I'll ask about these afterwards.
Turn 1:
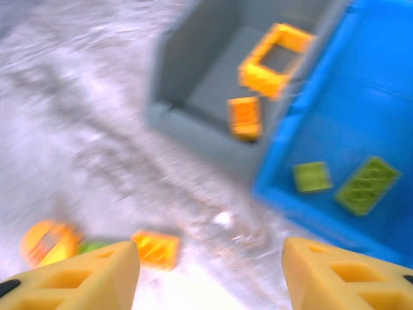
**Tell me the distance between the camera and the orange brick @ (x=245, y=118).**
31.3 cm.

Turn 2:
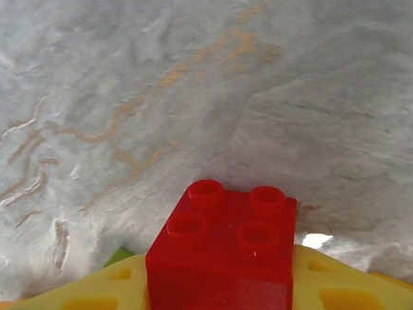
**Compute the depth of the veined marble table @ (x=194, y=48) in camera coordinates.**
Roughly 9.2 cm from the viewpoint.

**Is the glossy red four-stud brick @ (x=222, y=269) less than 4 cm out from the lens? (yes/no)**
No

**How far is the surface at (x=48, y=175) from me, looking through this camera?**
About 12.8 cm.

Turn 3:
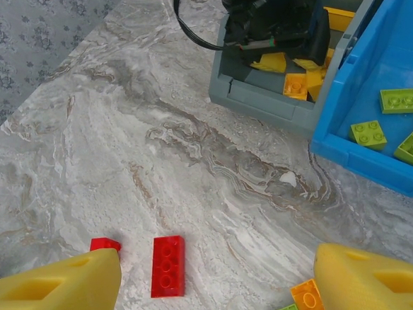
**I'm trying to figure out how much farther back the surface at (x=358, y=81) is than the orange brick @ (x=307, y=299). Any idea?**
6.9 cm.

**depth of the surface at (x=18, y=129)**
I'd estimate 51.3 cm.

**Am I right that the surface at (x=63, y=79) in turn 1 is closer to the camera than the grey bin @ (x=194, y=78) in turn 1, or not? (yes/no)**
No

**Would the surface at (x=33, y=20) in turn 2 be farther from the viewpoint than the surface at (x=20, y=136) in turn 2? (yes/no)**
No

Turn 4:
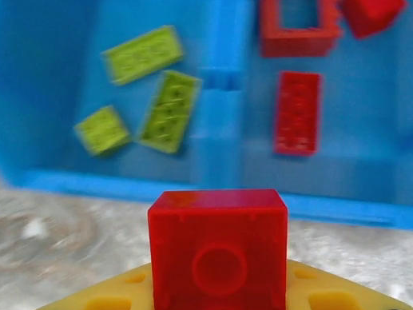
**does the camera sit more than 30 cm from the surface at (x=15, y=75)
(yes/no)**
No

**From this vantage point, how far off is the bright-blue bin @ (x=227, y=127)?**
The bright-blue bin @ (x=227, y=127) sits about 15.6 cm away.

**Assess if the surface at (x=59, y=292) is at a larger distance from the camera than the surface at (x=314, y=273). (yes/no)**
Yes

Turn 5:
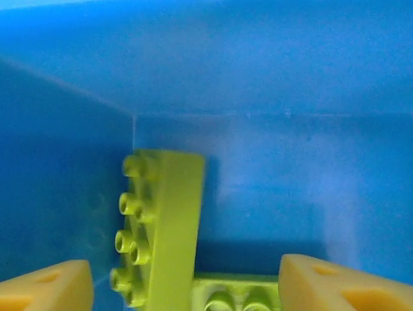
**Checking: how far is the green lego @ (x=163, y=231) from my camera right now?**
Maybe 12.7 cm.

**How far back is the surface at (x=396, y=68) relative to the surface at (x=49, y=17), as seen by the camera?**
2.7 cm.

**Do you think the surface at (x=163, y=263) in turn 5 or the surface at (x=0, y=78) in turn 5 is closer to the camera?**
Going with the surface at (x=0, y=78) in turn 5.

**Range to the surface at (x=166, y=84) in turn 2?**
Approximately 9.9 cm.

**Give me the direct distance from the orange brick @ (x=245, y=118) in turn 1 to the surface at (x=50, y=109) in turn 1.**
About 30.6 cm apart.

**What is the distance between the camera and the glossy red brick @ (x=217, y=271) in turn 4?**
About 6.6 cm.

